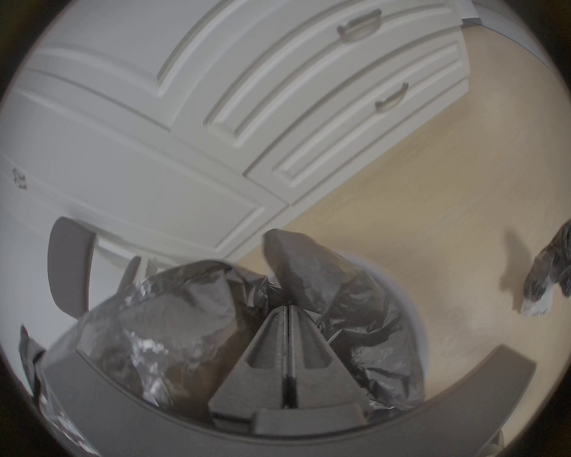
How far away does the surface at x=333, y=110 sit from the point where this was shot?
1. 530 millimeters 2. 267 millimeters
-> 2
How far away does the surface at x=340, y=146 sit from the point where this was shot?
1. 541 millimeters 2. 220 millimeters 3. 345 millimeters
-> 3
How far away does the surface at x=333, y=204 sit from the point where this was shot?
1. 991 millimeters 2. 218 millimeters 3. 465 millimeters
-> 3
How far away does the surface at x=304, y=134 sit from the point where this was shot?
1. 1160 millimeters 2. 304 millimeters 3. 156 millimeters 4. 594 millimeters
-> 2
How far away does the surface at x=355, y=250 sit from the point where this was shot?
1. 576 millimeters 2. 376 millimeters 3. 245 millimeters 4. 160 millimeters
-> 2
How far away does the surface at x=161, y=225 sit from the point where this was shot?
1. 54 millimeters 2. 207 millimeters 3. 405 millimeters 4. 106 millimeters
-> 3
